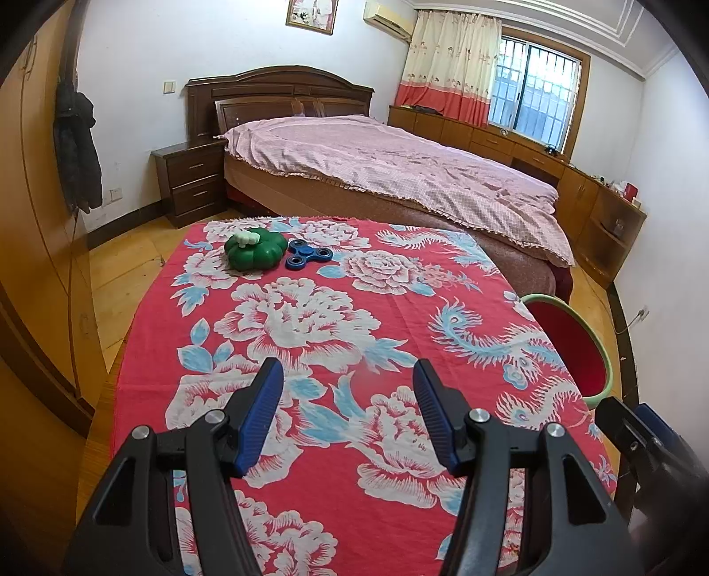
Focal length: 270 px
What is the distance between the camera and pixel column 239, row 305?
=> It's 310 mm away.
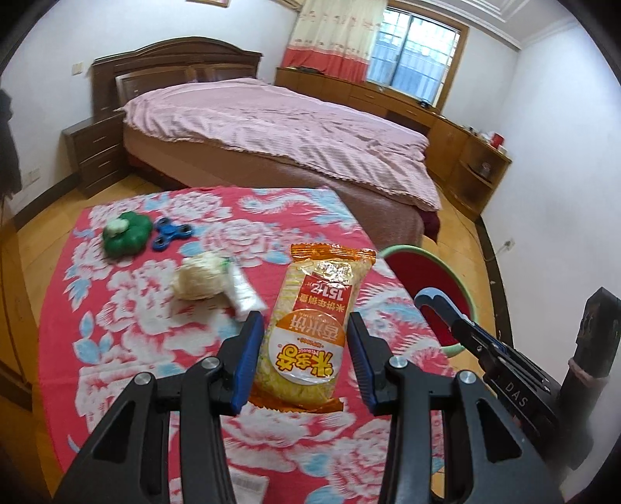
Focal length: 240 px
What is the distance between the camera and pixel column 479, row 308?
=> It's 1181 mm away.
